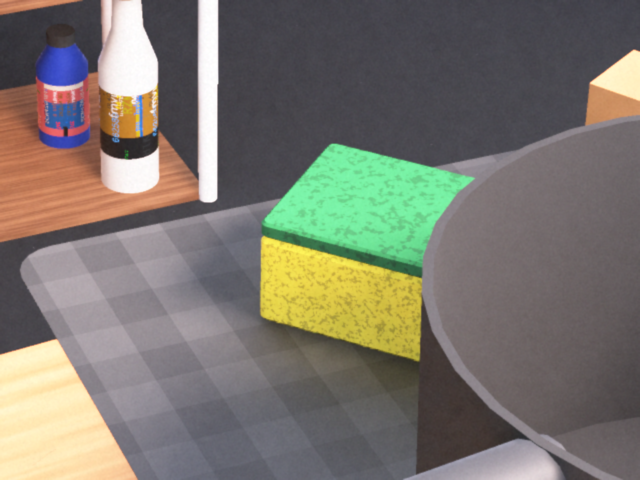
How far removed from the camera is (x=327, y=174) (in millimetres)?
784

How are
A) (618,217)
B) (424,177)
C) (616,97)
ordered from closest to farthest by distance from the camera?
(618,217)
(424,177)
(616,97)

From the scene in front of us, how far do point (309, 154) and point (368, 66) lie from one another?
0.212 meters

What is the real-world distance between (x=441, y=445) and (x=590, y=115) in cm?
29.4

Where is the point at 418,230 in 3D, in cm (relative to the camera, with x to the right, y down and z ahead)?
(3.3, -0.3, 75.5)

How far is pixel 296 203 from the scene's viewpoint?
768 mm

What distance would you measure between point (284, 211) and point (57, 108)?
1641mm

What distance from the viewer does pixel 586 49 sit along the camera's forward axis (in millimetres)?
2639

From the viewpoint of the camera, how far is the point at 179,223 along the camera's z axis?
830 mm

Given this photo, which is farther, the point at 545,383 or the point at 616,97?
the point at 616,97

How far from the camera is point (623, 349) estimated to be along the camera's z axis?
0.715 metres

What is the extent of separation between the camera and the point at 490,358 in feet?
2.233

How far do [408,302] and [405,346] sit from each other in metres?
0.018

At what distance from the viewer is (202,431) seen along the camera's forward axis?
72.6 cm

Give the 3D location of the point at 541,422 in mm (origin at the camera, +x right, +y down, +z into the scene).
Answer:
(70, 58, 715)

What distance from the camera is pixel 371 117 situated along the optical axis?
8.170 feet

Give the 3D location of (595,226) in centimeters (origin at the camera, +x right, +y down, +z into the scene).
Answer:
(8.4, -0.4, 68.5)

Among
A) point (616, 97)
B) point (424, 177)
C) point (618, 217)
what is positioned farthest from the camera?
point (616, 97)

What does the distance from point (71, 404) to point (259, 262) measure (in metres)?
0.105

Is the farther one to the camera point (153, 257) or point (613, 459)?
point (153, 257)

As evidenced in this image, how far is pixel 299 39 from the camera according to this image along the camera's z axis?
2640 mm

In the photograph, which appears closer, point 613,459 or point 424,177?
point 613,459

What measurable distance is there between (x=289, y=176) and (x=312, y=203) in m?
1.613
